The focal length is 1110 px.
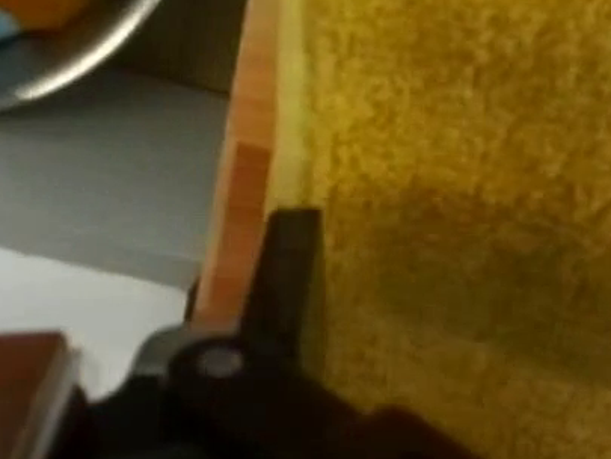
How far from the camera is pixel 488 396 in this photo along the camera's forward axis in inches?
6.66

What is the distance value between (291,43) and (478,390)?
59 mm

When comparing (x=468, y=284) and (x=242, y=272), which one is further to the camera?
(x=242, y=272)

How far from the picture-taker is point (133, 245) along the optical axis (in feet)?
0.645

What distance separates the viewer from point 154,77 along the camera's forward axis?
26.2 centimetres

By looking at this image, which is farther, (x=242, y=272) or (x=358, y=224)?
(x=242, y=272)

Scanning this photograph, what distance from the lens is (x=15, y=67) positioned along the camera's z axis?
0.780 ft

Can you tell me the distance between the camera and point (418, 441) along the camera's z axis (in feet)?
0.314

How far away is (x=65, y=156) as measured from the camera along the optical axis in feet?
0.734

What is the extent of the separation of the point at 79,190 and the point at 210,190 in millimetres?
24

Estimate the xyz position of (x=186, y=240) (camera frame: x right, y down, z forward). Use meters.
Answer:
(-0.020, 0.002, 0.199)

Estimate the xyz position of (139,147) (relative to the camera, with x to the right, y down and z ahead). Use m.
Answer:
(-0.033, -0.017, 0.230)

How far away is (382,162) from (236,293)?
1.59 inches

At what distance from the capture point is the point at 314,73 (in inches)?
6.23

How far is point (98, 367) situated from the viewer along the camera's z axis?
19.8cm

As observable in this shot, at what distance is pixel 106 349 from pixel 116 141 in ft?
0.174

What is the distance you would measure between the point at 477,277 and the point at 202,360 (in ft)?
0.192

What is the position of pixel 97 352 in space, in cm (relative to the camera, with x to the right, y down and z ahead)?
(-3.5, 2.0, 19.6)

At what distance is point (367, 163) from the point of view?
6.29 inches
